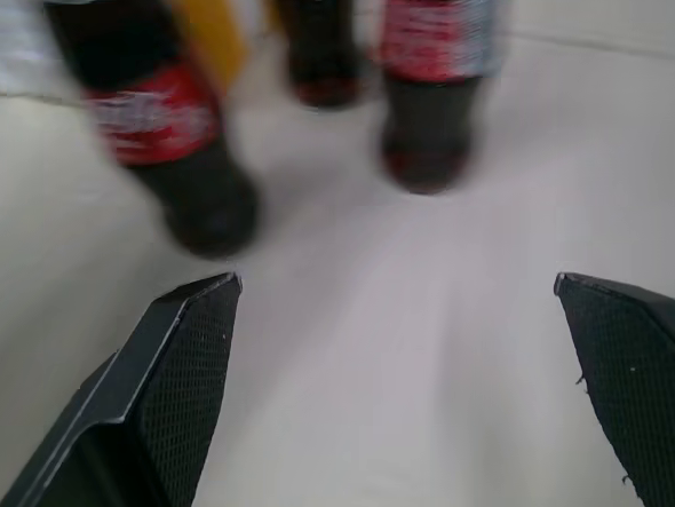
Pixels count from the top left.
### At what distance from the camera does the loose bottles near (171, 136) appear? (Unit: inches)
Close to 6.9 in.

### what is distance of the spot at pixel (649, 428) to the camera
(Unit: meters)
Close to 0.070 m.

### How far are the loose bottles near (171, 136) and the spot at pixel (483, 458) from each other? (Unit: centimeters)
roughly 18.1 cm

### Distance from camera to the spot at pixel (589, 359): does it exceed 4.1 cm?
Yes.

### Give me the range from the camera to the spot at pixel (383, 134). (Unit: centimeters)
It's roughly 24.2 cm from the lens.

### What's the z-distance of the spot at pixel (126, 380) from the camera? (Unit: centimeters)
6.0 cm, roughly.

